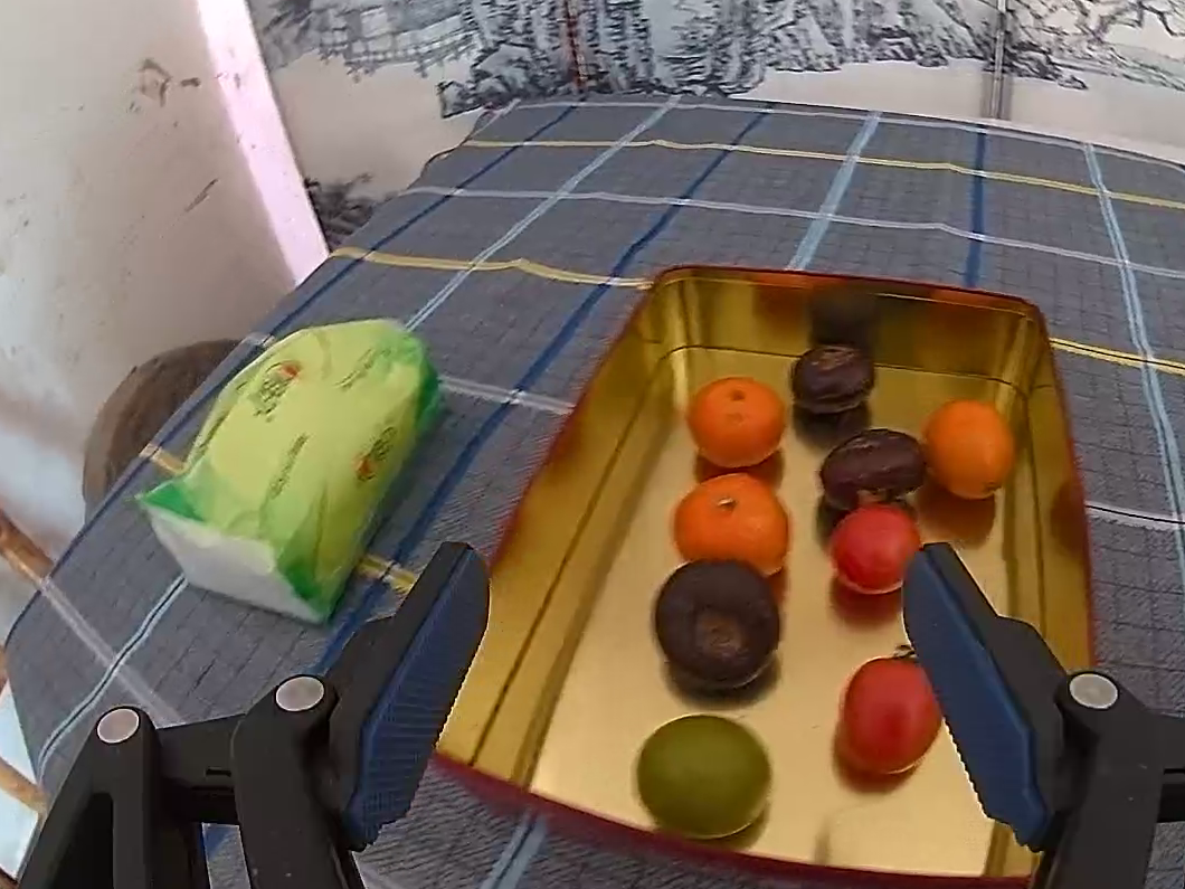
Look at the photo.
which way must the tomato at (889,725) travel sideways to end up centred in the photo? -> left
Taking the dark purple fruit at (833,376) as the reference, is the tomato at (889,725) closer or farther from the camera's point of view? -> closer
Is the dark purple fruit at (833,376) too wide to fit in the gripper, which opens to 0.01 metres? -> yes
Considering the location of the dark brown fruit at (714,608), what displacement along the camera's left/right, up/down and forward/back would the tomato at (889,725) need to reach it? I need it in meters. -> left 0.048 metres, up 0.026 metres and forward 0.032 metres
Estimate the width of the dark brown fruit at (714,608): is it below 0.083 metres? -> yes
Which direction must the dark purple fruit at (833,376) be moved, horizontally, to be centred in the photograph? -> left
